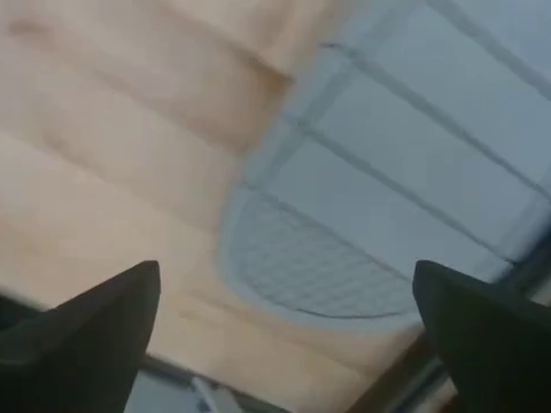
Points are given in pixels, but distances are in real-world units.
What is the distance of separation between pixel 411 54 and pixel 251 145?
93mm

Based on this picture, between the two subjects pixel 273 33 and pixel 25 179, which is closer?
pixel 273 33

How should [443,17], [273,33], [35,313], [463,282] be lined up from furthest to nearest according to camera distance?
[35,313] > [273,33] > [443,17] > [463,282]

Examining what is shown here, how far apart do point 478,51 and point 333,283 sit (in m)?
0.091

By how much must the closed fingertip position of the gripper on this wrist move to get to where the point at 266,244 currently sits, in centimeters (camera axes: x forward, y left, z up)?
(2.6, 0.8, 0.5)

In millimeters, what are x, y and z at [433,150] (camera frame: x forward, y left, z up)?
(126, -52, 18)

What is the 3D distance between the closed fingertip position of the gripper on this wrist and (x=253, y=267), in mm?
33

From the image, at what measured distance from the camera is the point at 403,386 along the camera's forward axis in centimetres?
23.8

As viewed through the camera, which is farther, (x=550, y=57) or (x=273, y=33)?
(x=273, y=33)

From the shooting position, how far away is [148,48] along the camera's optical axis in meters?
0.173

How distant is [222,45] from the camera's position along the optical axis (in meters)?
0.172

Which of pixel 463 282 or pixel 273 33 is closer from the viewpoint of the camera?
pixel 463 282

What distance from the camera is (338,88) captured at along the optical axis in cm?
11.9

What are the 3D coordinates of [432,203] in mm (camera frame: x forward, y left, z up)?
(131, -54, 1)

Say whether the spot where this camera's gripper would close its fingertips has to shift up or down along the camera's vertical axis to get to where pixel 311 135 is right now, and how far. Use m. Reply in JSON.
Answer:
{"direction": "up", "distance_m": 0.042}

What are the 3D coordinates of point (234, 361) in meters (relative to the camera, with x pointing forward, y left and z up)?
(0.250, 0.028, -0.106)

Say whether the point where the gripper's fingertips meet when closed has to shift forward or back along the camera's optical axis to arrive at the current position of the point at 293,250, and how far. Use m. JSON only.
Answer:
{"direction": "forward", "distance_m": 0.026}

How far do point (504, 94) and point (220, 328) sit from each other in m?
0.196

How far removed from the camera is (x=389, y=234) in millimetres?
134

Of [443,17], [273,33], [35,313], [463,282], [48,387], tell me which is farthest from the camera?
[35,313]

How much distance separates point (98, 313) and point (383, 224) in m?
0.097

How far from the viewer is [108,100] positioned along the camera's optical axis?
0.597ft

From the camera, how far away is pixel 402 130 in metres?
0.123

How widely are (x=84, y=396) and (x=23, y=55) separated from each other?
17.6cm

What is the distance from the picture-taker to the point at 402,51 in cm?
11.7

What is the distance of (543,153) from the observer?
130 millimetres

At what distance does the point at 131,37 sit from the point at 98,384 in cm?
15.5
